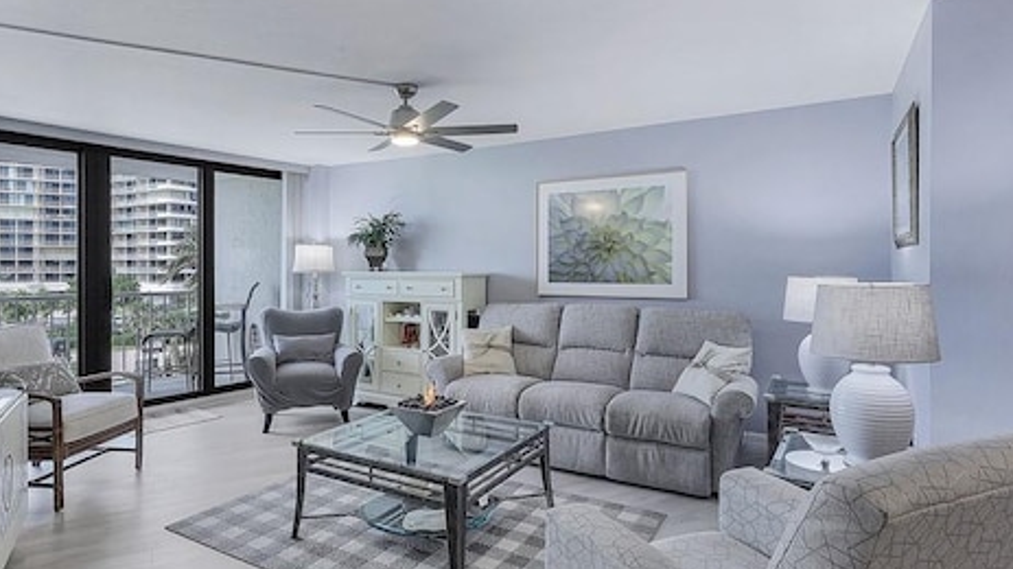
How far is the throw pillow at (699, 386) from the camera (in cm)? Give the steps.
Edge pixels: (681, 372), (720, 391)
Actual size ≈ 26.1 cm
Size in the image = √((720 − 681)² + (391 − 372)²) = 43 px
Focal length ≈ 620 px
Distance = focal length × actual size ÷ size in the image = 620 × 26.1 ÷ 43 = 376.3 cm
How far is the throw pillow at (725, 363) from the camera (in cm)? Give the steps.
Edge pixels: (693, 357), (752, 365)
Actual size ≈ 36.4 cm
Size in the image = √((752 − 693)² + (365 − 357)²) = 60 px
Distance = focal length × actual size ÷ size in the image = 620 × 36.4 ÷ 60 = 376.1 cm
